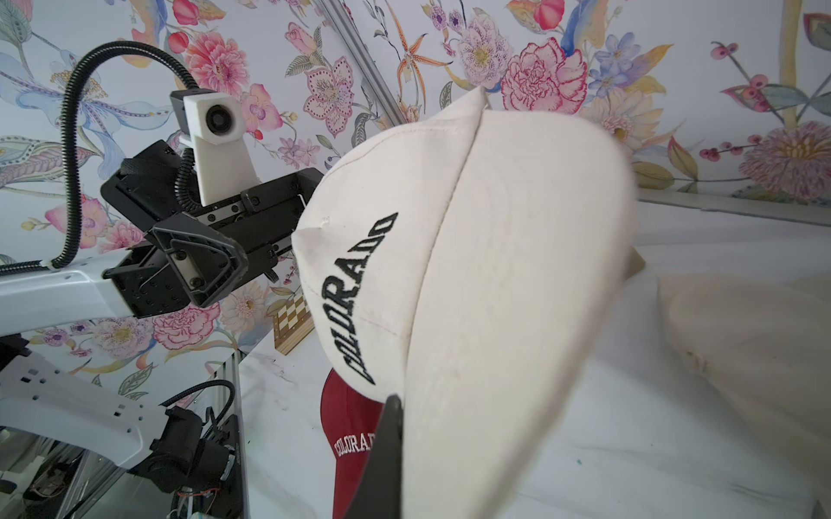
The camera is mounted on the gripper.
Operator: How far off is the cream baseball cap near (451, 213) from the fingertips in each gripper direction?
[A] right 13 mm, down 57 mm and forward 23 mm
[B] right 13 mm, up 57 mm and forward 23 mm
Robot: B
